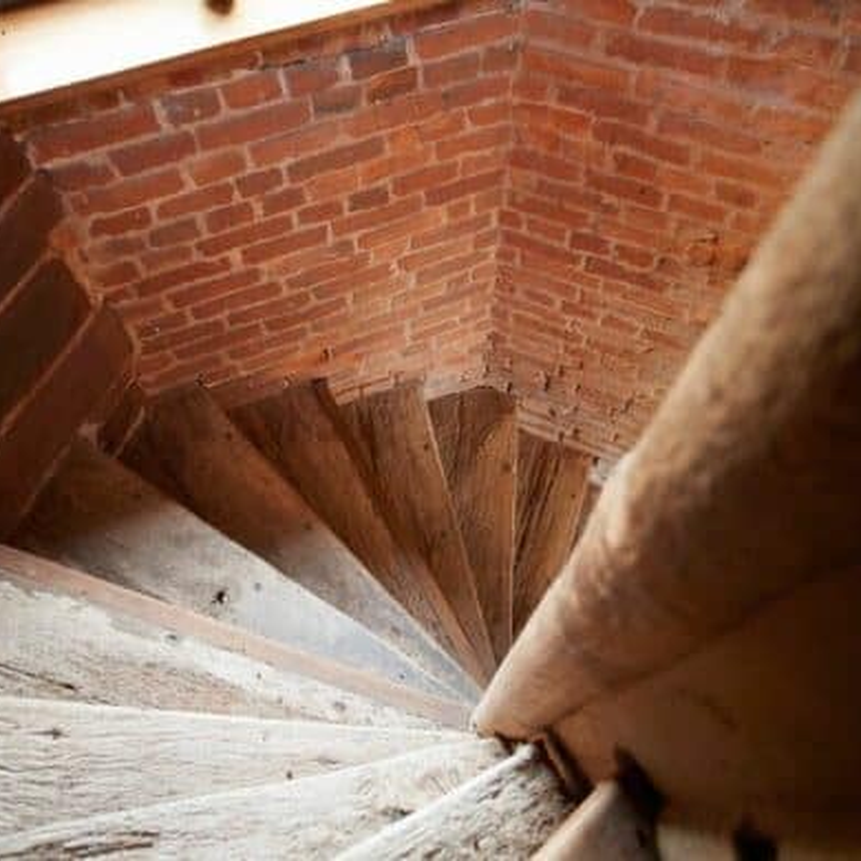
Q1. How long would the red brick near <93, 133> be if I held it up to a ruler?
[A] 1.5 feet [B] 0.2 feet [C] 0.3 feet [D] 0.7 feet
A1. D

